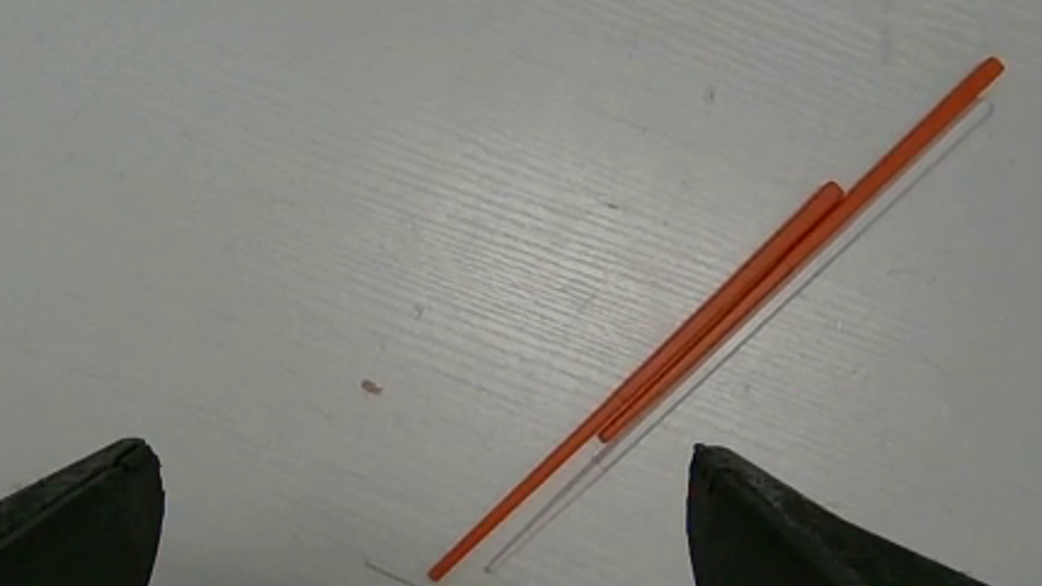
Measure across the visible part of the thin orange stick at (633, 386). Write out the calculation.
Real size ~ 18.7 cm
Edges: (436, 580), (836, 189)
Size in pixels = sqrt((836 - 436)**2 + (580 - 189)**2) = 559 px
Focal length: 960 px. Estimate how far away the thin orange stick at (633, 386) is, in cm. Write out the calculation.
Depth = focal length * real size / size in pixels = 960 * 18.7 / 559 = 32.1 cm
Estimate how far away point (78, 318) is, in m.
0.32
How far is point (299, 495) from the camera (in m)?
0.31
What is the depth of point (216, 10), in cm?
32.7
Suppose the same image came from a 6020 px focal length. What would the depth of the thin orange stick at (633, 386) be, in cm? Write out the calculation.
Depth = focal length * real size / size in pixels = 6020 * 18.7 / 559 = 201.4 cm
